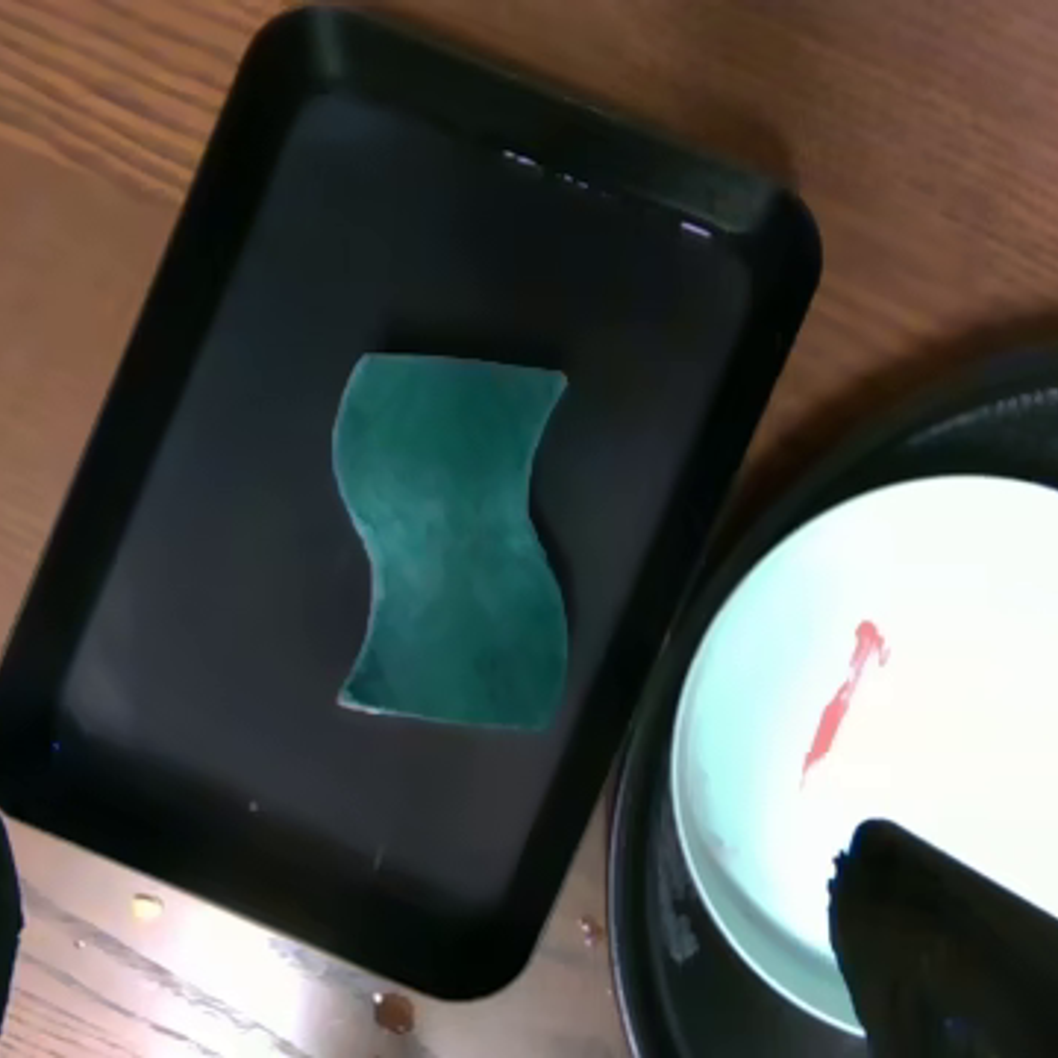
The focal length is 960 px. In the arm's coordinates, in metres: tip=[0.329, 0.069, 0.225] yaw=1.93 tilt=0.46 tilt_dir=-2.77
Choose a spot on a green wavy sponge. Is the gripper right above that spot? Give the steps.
Green wavy sponge: pixel (451, 545)
Where the gripper would land: (426, 642)
Gap right in the picture ≈ 0.007 m
Gap up in the picture ≈ 0.030 m
Picture right, in the arm's axes = (cos(yaw), sin(yaw)) = (cos(1.93), sin(1.93)) = (-0.352, 0.936)
Picture up, in the arm's axes = (-sin(yaw), cos(yaw)) = (-0.936, -0.352)
Move = gap right × picture right + gap up × picture up = 0.007 × (-0.352, 0.936) + 0.030 × (-0.936, -0.352) = (-0.031, -0.004) m
Target = tip + move = (0.329, 0.069) + (-0.031, -0.004) = (0.298, 0.065) m
Length of the move = √((-0.031)² + (-0.004)²) = 0.031 m
Lined up (within 0.02 m)? 0.031 ≥ 0.02, so no
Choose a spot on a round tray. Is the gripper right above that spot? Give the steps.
Round tray: pixel (953, 398)
Where the gripper would land: (426, 642)
Gap right in the picture ≈ 0.171 m
Gap up in the picture ≈ 0.080 m
Picture right, in the arm's axes = (cos(yaw), sin(yaw)) = (cos(1.93), sin(1.93)) = (-0.352, 0.936)
Picture up, in the arm's axes = (-sin(yaw), cos(yaw)) = (-0.936, -0.352)
Move = gap right × picture right + gap up × picture up = 0.171 × (-0.352, 0.936) + 0.080 × (-0.936, -0.352) = (-0.135, 0.132) m
Target = tip + move = (0.329, 0.069) + (-0.135, 0.132) = (0.194, 0.201) m
Length of the move = √((-0.135)² + 0.132²) = 0.189 m
Lined up (within 0.02 m)? 0.189 ≥ 0.02, so no
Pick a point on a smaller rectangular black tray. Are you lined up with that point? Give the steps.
Smaller rectangular black tray: pixel (186, 351)
Where the gripper would land: (426, 642)
Gap right in the picture ≈ -0.084 m
Gap up in the picture ≈ 0.096 m
Picture right, in the arm's axes = (cos(yaw), sin(yaw)) = (cos(1.93), sin(1.93)) = (-0.352, 0.936)
Picture up, in the arm's axes = (-sin(yaw), cos(yaw)) = (-0.936, -0.352)
Move = gap right × picture right + gap up × picture up = -0.084 × (-0.352, 0.936) + 0.096 × (-0.936, -0.352) = (-0.060, -0.112) m
Target = tip + move = (0.329, 0.069) + (-0.060, -0.112) = (0.269, -0.043) m
Length of the move = √((-0.060)² + (-0.112)²) = 0.127 m
Lined up (within 0.02 m)? 0.127 ≥ 0.02, so no
